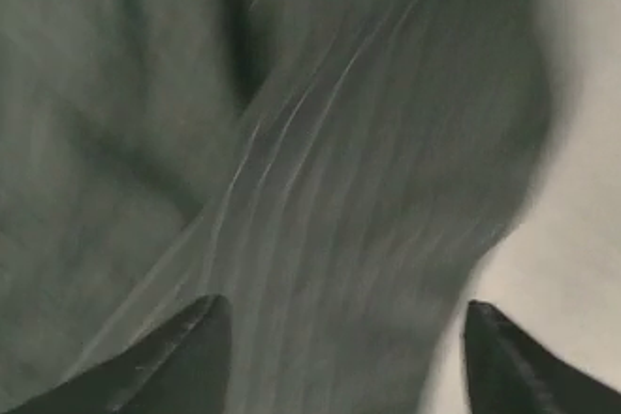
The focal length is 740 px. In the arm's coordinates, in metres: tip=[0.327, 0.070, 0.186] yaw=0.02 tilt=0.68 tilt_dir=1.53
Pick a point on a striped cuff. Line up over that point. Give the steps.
Striped cuff: at (317, 337)
Where the gripper would land: (332, 188)
Offset right in the image ≈ -0.006 m
Offset up in the image ≈ -0.066 m
Image right, in the arm's axes = (cos(yaw), sin(yaw)) = (cos(0.02), sin(0.02)) = (1.000, 0.020)
Image up, in the arm's axes = (-sin(yaw), cos(yaw)) = (-0.020, 1.000)
Move = offset right × image right + offset up × image up = -0.006 × (1.000, 0.020) + (-0.066) × (-0.020, 1.000) = (-0.005, -0.066) m
Goal = tip + move = (0.327, 0.070) + (-0.005, -0.066) = (0.322, 0.004) m
Length of the move = √((-0.005)² + (-0.066)²) = 0.066 m
Lined up before moving (within 0.02 m)? 0.066 ≥ 0.02, so no
